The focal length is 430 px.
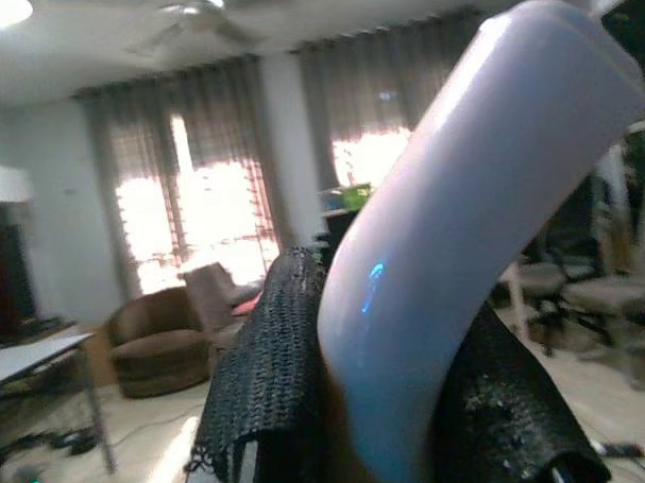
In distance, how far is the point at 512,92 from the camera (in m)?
0.06

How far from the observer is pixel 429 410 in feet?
0.20

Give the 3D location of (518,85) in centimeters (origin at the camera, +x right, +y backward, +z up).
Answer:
(2.8, -6.0, 2.2)

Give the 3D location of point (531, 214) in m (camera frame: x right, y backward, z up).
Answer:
(0.031, -0.062, 0.004)

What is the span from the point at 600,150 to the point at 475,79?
22 millimetres

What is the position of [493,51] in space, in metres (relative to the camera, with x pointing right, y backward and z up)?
(0.025, -0.062, 0.028)

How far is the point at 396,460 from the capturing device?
0.06 m

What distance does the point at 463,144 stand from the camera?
60 mm

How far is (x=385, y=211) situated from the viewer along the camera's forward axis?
0.06 metres

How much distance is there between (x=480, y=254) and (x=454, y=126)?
0.02m

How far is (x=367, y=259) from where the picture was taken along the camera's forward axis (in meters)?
0.06

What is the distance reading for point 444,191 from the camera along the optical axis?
0.06m

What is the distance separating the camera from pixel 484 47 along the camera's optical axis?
0.212 ft

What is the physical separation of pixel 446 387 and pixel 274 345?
0.99 inches

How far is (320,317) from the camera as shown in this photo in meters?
0.07

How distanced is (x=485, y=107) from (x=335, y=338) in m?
0.04
